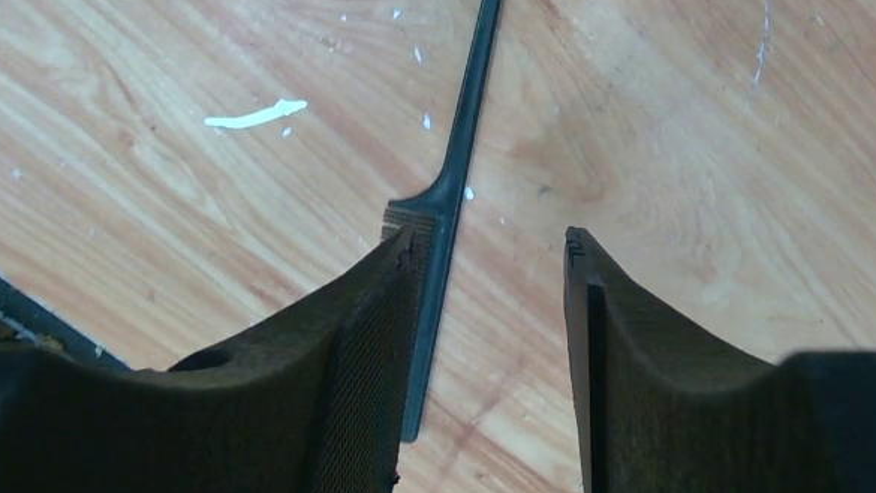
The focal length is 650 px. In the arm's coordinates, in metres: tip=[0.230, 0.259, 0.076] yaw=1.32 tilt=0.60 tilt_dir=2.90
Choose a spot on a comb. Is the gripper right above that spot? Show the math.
Comb: pixel (426, 212)
Where the gripper would land: (503, 167)
Offset right in the image: about -0.026 m
Offset up in the image: about -0.016 m
Image right, in the arm's axes = (cos(yaw), sin(yaw)) = (cos(1.32), sin(1.32)) = (0.248, 0.969)
Image up, in the arm's axes = (-sin(yaw), cos(yaw)) = (-0.969, 0.248)
Move = offset right * image right + offset up * image up = -0.026 * (0.248, 0.969) + (-0.016) * (-0.969, 0.248) = (0.009, -0.029) m
Goal = tip + move = (0.230, 0.259) + (0.009, -0.029) = (0.239, 0.230) m
Distance to move = sqrt(0.009^2 + (-0.029)^2) = 0.030 m
Lined up (within 0.02 m)? 0.030 >= 0.02, so no
